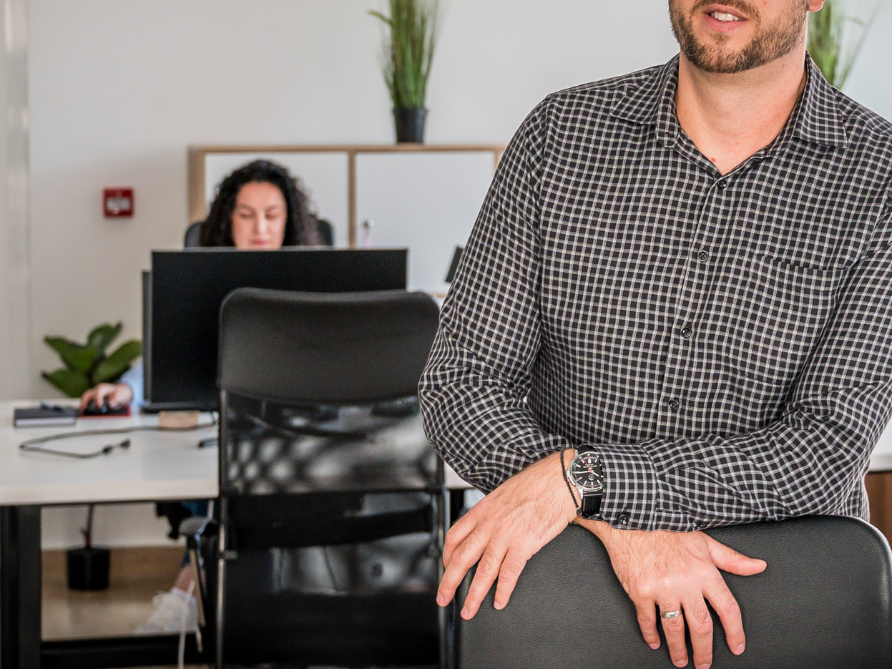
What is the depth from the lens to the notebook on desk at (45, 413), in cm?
365.0
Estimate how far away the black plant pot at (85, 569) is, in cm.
521.5
